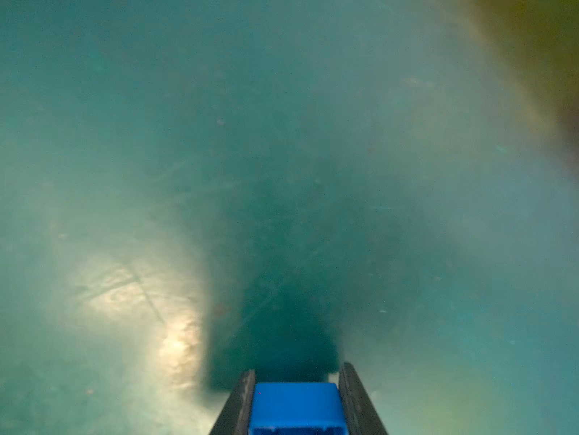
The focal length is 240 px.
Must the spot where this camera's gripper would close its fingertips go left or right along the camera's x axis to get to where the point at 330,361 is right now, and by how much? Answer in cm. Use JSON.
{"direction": "right", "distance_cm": 1.7}

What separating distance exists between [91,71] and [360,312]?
125mm

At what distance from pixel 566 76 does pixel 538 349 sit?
10.9 centimetres

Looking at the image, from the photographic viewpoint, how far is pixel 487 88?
98 millimetres

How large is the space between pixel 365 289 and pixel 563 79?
11.1 cm

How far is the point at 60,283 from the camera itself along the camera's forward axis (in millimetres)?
86

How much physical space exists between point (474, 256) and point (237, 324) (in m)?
0.102

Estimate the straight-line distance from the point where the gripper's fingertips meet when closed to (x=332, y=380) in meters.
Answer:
0.020

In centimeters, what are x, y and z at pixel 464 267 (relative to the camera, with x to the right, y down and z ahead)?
(7.4, 2.0, 10.1)

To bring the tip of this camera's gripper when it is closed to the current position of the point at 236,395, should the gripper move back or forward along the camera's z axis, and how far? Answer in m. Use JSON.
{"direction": "back", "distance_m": 0.017}

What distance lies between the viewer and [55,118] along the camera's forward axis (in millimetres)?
84

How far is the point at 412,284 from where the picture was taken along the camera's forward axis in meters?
0.099

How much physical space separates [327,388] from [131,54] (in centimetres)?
12.4

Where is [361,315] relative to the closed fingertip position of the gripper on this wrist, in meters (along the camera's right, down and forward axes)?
(0.030, -0.019, 0.007)

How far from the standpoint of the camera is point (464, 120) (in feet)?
0.321

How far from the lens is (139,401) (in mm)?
90

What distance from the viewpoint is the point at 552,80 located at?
10.0 centimetres

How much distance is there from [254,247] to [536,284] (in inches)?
4.89

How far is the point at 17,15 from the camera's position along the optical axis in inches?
3.22

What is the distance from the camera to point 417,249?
0.098 metres

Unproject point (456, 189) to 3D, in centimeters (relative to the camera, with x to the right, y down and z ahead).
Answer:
(6.8, -1.0, 9.9)

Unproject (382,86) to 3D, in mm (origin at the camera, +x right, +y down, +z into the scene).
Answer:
(35, -45, 94)
